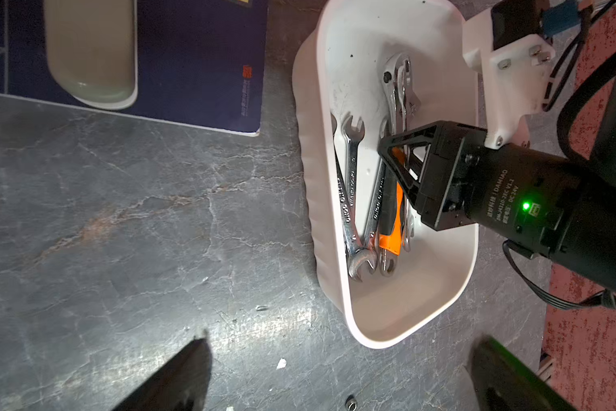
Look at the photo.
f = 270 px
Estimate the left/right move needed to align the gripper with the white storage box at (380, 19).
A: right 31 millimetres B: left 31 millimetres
A: right 31 millimetres
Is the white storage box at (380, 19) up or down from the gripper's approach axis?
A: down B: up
B: up
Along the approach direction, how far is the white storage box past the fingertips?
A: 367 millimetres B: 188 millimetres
B: 188 millimetres
